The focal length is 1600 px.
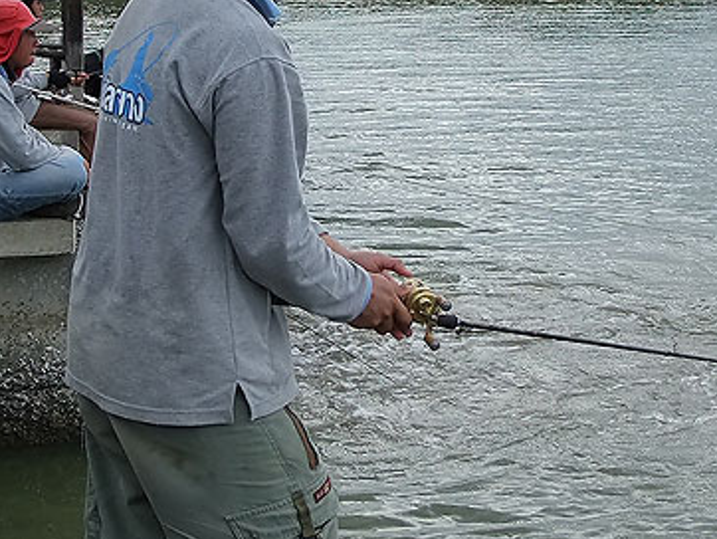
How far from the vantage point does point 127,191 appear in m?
3.16

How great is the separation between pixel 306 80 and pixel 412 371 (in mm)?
14295

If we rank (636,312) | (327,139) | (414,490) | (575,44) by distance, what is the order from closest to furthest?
1. (414,490)
2. (636,312)
3. (327,139)
4. (575,44)

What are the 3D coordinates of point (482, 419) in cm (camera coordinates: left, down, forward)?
(-59, 71, 776)

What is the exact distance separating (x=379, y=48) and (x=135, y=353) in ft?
79.5

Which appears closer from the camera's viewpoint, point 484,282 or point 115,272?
point 115,272

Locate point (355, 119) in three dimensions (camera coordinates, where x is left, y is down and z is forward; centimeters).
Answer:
(3, -171, 1817)

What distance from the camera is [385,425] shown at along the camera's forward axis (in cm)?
768

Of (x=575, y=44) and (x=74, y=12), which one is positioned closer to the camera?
(x=74, y=12)

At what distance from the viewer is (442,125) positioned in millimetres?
17466

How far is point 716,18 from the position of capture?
105ft

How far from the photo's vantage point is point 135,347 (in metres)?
3.16

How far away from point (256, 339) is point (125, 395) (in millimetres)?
279

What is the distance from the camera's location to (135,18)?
318 centimetres

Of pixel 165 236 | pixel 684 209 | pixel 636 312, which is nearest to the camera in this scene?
pixel 165 236

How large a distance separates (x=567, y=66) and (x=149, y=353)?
68.4 feet

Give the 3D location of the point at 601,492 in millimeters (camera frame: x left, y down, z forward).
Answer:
(-1024, 936, 6842)

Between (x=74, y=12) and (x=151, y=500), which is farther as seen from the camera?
(x=74, y=12)

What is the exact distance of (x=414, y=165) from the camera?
14.9 metres

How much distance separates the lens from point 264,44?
10.0ft

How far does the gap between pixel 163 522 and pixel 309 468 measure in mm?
314

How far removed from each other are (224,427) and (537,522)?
3611mm

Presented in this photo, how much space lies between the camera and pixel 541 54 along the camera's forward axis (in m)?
25.4
